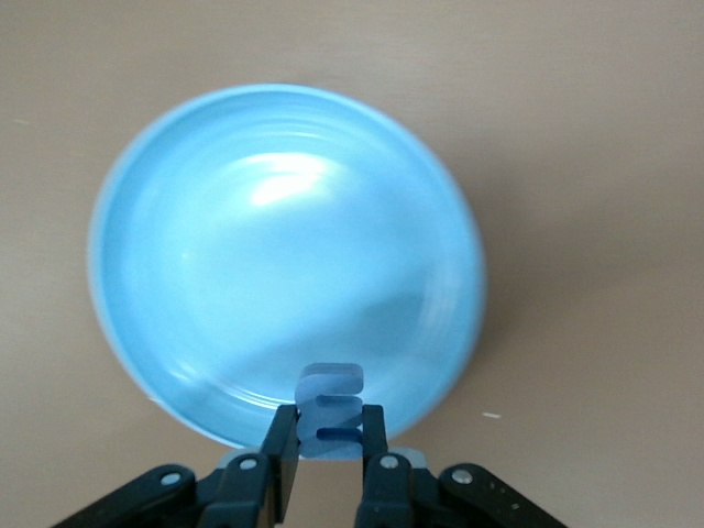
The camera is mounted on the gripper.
Estimate depth: the blue plate near [275, 242]. (in inches)
=> 9.0 inches.
Find the depth of the spot at pixel [55, 205]. (in inches)
=> 9.3 inches.
Say the depth of the spot at pixel [512, 111]. (in inches)
=> 8.3 inches.
What depth would a depth sensor at the camera report for the spot at pixel [471, 140]? (in inches)
=> 8.5 inches.
depth from camera for the spot at pixel [242, 290]
(in inches)
=> 9.3 inches.
Tell me the distance from the viewpoint to the spot at pixel [270, 24]. (in inches)
=> 8.1 inches.
Depth estimate for the spot at pixel [169, 328], please. (in inches)
=> 9.3 inches.
